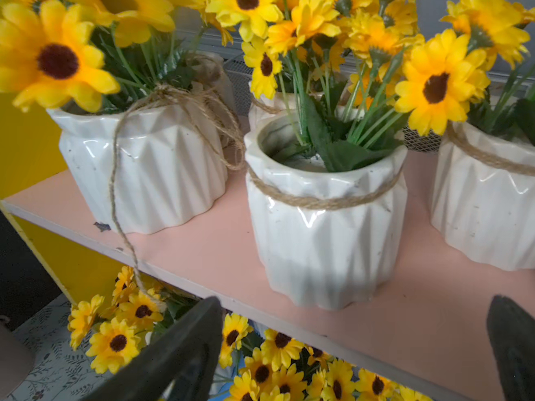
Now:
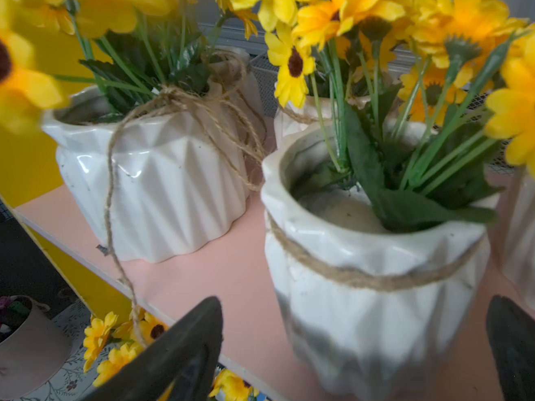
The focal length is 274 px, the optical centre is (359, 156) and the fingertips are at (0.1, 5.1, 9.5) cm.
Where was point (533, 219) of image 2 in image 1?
[446, 177]
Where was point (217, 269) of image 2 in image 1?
[205, 237]
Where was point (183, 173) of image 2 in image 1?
[175, 154]
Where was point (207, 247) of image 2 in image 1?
[194, 221]
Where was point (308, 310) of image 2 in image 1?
[281, 234]
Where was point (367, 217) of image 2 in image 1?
[320, 169]
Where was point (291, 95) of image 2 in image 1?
[264, 90]
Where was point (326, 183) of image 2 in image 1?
[293, 153]
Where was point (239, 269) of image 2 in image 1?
[223, 235]
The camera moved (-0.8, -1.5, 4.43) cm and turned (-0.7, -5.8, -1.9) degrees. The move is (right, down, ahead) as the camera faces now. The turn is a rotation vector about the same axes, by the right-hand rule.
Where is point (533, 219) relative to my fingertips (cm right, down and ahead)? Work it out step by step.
In image 1: (446, 177)
Lens distortion: small
Without the rotation = (446, 177) rotated by (0.7, 5.8, 1.9) degrees = (477, 178)
Disparity in x = 477 - 533 = -56 px
Pixels from centre = 477 - 359 = 118 px
Depth = (focal length × move right - pixels from centre × move ahead) / disparity = (274 × (-0.8) - 118 × 4.43) / (-56) = (-219.2 - 522.74) / (-56) = -741.94 / (-56) = 13.2 cm
Right of the camera ≈ 8.5 cm
Down from the camera ≈ 2.8 cm
From the fingertips = (right, down, depth) - fingertips = (8.5, 2.8, 13.2) - (0.1, 5.1, 9.5) = (8.4, -2.3, 3.7) cm
Between the fingers? no
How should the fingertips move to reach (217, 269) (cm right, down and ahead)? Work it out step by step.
In image 1: (205, 237)
Lens distortion: small
Without the rotation = (205, 237) rotated by (0.7, 5.8, 1.9) degrees = (238, 225)
Disparity in y = 225 - 269 = -44 px
Pixels from centre = 225 - 156 = 69 px
Depth = (focal length × move down - pixels from centre × move ahead) / disparity = (274 × (-1.5) - 69 × 4.43) / (-44) = (-411 - 305.67) / (-44) = -716.67 / (-44) = 16.3 cm
Right of the camera ≈ -8.4 cm
Down from the camera ≈ 6.2 cm
From the fingertips = (right, down, depth) - fingertips = (-8.4, 6.2, 16.3) - (0.1, 5.1, 9.5) = (-8.5, 1.1, 6.8) cm
Between the fingers? no
